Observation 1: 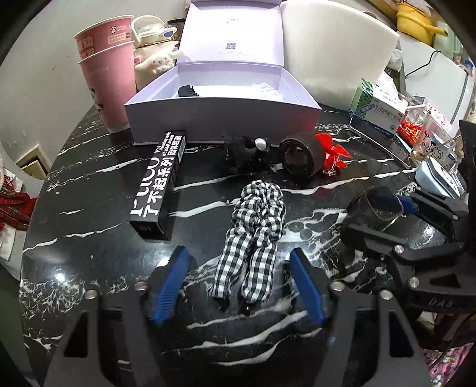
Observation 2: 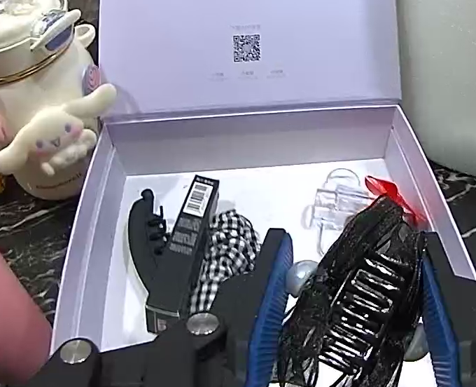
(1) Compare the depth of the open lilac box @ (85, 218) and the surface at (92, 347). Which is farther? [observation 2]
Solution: The open lilac box @ (85, 218)
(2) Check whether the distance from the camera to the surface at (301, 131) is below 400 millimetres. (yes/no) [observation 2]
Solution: Yes
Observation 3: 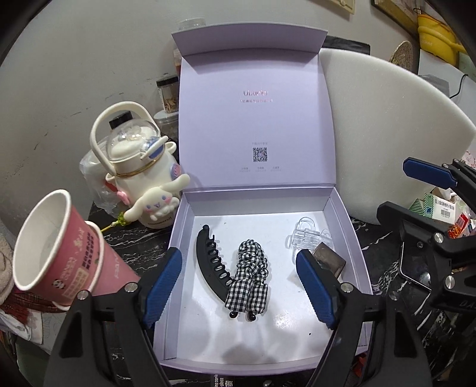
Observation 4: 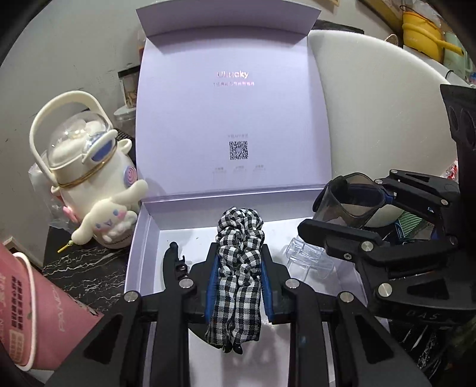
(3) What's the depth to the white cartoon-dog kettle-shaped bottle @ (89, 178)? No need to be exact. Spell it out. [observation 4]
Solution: One hundred twenty-three millimetres
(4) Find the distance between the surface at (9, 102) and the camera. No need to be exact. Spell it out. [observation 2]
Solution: Two hundred fifty-five millimetres
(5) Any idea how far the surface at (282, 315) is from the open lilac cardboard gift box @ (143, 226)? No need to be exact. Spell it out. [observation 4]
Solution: One hundred sixty-four millimetres
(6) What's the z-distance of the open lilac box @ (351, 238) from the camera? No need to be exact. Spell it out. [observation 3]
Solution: One hundred ninety-four millimetres
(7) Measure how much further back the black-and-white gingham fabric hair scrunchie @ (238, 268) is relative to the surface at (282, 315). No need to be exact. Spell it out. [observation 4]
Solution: Thirty-four millimetres
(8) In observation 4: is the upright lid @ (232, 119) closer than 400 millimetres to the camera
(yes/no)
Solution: Yes
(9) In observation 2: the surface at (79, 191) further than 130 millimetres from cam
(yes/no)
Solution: Yes
